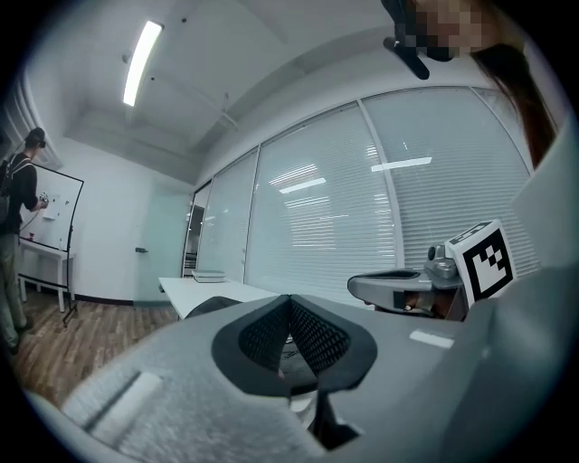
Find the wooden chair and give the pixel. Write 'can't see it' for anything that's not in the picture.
can't see it
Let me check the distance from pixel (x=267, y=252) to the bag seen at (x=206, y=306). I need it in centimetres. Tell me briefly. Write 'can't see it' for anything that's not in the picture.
About 70.6 cm apart.
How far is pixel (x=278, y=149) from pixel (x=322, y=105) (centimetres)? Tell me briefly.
66.2 cm or so.
